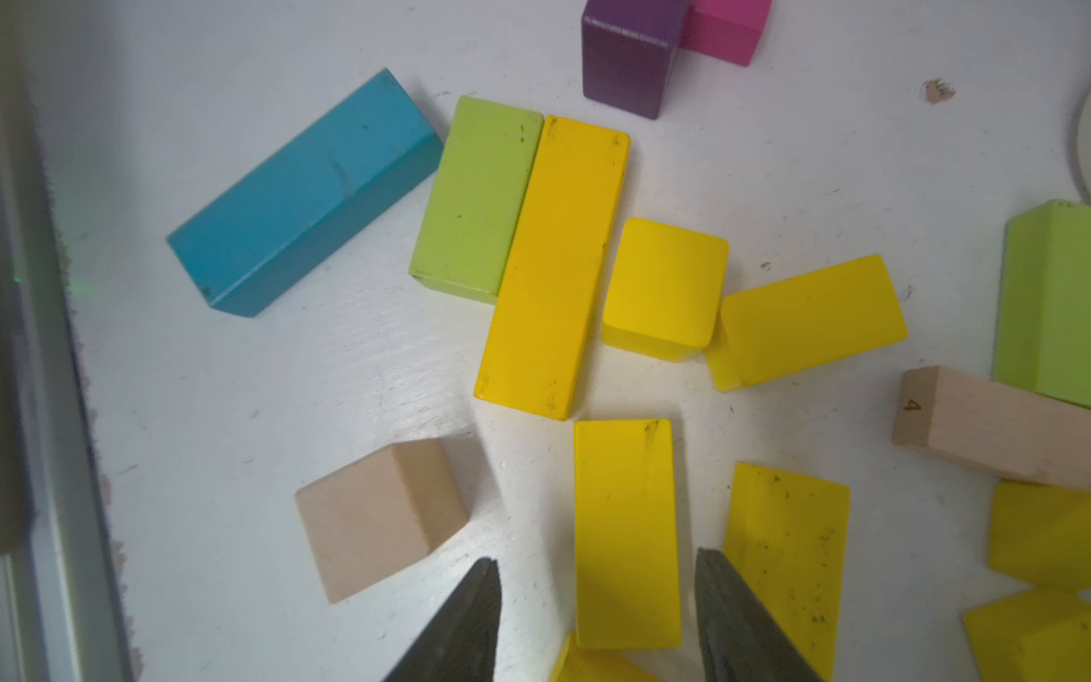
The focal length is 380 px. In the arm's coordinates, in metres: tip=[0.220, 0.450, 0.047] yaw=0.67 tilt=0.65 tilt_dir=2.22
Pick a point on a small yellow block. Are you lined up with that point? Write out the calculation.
Small yellow block: at (627, 533)
Where the gripper would land if it went straight down: (583, 551)
Error right in the image ~ 0.012 m
Error up in the image ~ 0.004 m
Image right, in the arm's axes = (cos(yaw), sin(yaw)) = (cos(0.67), sin(0.67)) = (0.784, 0.621)
Image up, in the arm's axes = (-sin(yaw), cos(yaw)) = (-0.621, 0.784)
Move = error right * image right + error up * image up = 0.012 * (0.784, 0.621) + 0.004 * (-0.621, 0.784) = (0.007, 0.011) m
Target = tip + move = (0.220, 0.450) + (0.007, 0.011) = (0.227, 0.461) m
Distance to move = sqrt(0.007**2 + 0.011**2) = 0.013 m
Lined up (within 0.02 m)? 0.013 < 0.02, so yes
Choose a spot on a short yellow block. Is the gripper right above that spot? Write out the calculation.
Short yellow block: at (528, 375)
Where the gripper would land if it went straight down: (583, 551)
Error right in the image ~ -0.017 m
Error up in the image ~ 0.048 m
Image right, in the arm's axes = (cos(yaw), sin(yaw)) = (cos(0.67), sin(0.67)) = (0.784, 0.621)
Image up, in the arm's axes = (-sin(yaw), cos(yaw)) = (-0.621, 0.784)
Move = error right * image right + error up * image up = -0.017 * (0.784, 0.621) + 0.048 * (-0.621, 0.784) = (-0.043, 0.027) m
Target = tip + move = (0.220, 0.450) + (-0.043, 0.027) = (0.177, 0.477) m
Distance to move = sqrt((-0.043)**2 + 0.027**2) = 0.051 m
Lined up (within 0.02 m)? 0.051 >= 0.02, so no
